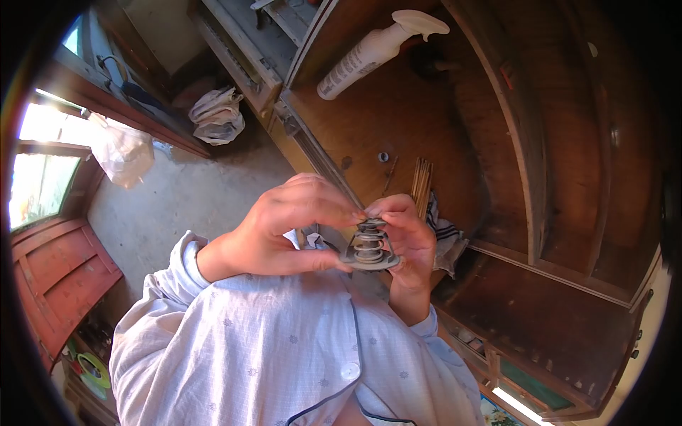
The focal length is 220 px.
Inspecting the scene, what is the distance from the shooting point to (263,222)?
0.16 m

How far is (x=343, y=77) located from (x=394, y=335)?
42.6cm

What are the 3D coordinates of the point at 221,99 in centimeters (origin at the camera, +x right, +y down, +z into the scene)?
(-56.0, -55.5, 77.4)

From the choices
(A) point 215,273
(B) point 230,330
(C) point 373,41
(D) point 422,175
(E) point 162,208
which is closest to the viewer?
(B) point 230,330

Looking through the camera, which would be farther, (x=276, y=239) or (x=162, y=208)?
(x=162, y=208)

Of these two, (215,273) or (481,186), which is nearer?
(215,273)

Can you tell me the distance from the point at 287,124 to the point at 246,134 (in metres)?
0.73

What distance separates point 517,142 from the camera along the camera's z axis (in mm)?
329

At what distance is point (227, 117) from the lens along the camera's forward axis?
86.9 centimetres

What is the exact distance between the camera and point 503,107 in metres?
0.30

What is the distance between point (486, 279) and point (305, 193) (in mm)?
805

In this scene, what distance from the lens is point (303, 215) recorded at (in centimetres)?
16.0

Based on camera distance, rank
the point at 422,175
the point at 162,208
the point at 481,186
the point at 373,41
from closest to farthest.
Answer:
the point at 373,41 < the point at 422,175 < the point at 481,186 < the point at 162,208

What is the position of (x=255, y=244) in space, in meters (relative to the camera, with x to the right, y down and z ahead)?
(-0.072, 0.020, 0.169)

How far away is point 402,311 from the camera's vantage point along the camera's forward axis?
29.8 cm

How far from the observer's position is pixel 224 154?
45.09 inches

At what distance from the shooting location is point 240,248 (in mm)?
180

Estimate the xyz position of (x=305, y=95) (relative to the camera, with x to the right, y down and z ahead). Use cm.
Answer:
(-8.8, -29.4, 44.9)

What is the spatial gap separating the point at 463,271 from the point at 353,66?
32.31 inches

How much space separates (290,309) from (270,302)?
2.0 cm

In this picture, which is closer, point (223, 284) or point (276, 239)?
point (276, 239)

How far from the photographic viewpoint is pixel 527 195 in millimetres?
391

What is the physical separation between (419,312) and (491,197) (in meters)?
0.76
